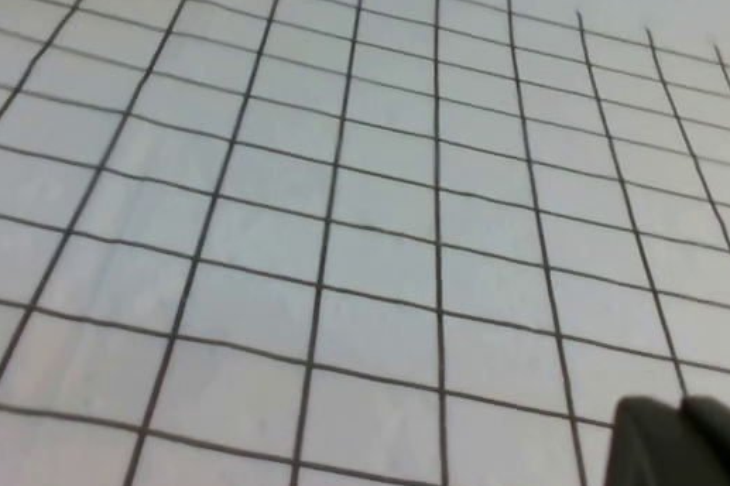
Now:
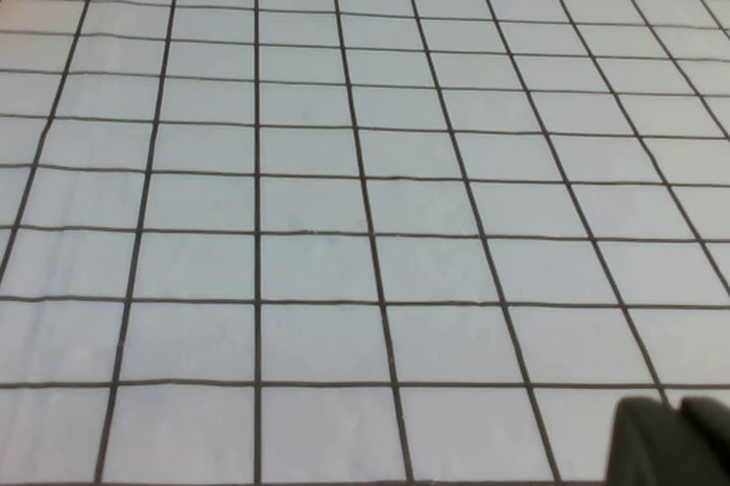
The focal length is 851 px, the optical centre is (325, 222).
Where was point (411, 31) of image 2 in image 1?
[505, 58]
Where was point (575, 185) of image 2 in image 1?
[644, 236]
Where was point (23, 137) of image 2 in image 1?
[120, 85]
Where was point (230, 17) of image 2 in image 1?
[333, 10]
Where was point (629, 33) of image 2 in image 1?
[716, 102]
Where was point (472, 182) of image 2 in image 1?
[542, 214]
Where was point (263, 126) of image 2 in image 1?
[348, 120]
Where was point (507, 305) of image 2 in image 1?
[561, 338]
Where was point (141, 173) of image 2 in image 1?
[226, 141]
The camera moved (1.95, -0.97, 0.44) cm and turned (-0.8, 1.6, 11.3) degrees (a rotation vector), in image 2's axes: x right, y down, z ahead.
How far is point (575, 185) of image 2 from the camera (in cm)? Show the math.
Same point in image 1: (644, 236)
Lens distortion: small
With the camera's turn undone = (644, 236) rotated by (0.8, -1.6, -11.3) degrees = (613, 164)
Parallax in x = 613 - 575 = 38 px
Pixels from centre = 613 - 325 = 288 px
Depth = (focal length * move right - pixels from centre * move ahead) / parallax = (851 * 1.95 - 288 * 0.44) / 38 = (1659.45 - 126.72) / 38 = 1532.73 / 38 = 40.3 cm
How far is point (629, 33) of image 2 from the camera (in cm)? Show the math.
Same point in image 1: (716, 102)
Lens distortion: small
With the camera's turn undone = (716, 102) rotated by (0.8, -1.6, -11.3) degrees = (657, 20)
Parallax in x = 657 - 629 = 28 px
Pixels from centre = 657 - 325 = 332 px
Depth = (focal length * move right - pixels from centre * move ahead) / parallax = (851 * 1.95 - 332 * 0.44) / 28 = (1659.45 - 146.08) / 28 = 1513.37 / 28 = 54.0 cm
